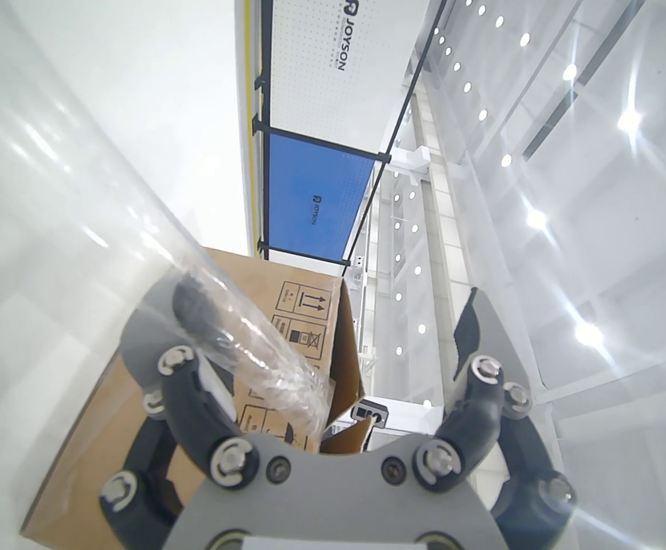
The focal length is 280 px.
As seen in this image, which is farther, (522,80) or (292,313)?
(522,80)

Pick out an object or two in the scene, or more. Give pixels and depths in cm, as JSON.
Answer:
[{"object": "box", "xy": [100, 446], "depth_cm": 16.3}]

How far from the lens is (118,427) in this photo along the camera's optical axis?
6.74 inches

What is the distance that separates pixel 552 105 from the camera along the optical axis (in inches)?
170.19

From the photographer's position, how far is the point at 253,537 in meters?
0.047

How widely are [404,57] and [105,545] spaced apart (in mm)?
2334

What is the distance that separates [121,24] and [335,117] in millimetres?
2262

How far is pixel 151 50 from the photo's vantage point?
0.542 feet

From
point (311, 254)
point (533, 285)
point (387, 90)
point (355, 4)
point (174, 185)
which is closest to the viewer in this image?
point (174, 185)

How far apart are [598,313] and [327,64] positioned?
437.8 centimetres

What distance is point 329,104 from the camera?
6.744ft

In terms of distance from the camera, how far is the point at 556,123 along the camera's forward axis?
14.426 ft

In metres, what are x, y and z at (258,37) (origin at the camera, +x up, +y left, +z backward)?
(1.624, 0.517, -1.813)

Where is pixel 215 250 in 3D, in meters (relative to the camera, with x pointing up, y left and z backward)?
(0.024, 0.118, -0.274)

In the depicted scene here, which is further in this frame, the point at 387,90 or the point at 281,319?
the point at 387,90

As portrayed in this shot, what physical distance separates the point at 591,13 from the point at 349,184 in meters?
5.010

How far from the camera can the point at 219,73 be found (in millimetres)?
256

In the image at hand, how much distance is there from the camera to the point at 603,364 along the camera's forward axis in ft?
10.615
